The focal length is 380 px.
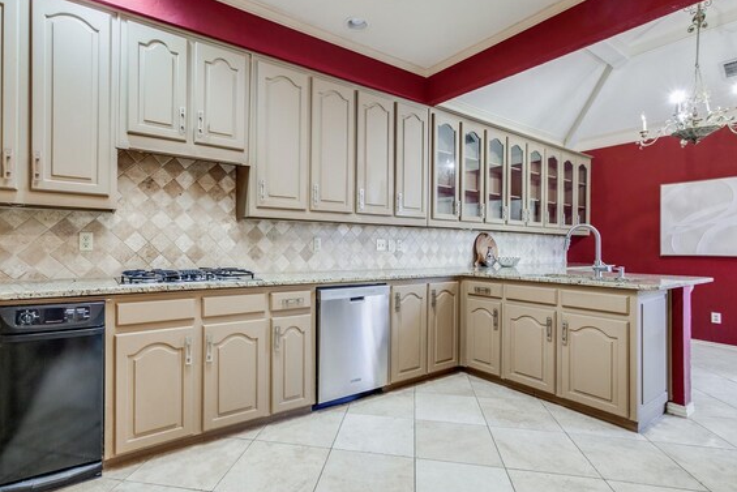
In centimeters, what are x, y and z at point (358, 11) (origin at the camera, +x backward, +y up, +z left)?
(-254, 158, 7)

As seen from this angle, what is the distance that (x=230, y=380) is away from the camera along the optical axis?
7.10 ft

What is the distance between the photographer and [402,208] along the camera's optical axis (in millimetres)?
3325

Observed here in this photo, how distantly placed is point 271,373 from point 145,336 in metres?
0.76

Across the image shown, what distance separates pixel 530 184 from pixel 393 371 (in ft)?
9.35

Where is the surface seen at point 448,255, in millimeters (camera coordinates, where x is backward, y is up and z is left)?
(-4126, -94, -845)

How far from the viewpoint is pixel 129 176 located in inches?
91.2

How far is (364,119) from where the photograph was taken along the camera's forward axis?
3.06 meters

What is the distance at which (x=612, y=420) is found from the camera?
2496 millimetres

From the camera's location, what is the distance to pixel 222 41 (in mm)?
2372

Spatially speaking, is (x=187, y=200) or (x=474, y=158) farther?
(x=474, y=158)

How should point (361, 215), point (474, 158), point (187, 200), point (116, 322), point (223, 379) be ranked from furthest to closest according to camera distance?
point (474, 158) > point (361, 215) > point (187, 200) > point (223, 379) > point (116, 322)

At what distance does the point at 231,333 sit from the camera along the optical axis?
2152 millimetres

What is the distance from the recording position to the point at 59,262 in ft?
6.90

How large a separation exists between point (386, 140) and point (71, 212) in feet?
7.46

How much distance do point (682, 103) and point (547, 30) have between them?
5.27ft

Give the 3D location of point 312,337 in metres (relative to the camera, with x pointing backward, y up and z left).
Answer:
(-2.49, -0.60, 0.37)

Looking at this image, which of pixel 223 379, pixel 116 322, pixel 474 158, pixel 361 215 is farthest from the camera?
pixel 474 158

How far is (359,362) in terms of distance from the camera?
2.71 m

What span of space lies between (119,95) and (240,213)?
3.26 feet

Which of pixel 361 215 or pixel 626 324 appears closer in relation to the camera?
pixel 626 324

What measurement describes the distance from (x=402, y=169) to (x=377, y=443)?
83.8 inches

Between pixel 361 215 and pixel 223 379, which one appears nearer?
pixel 223 379
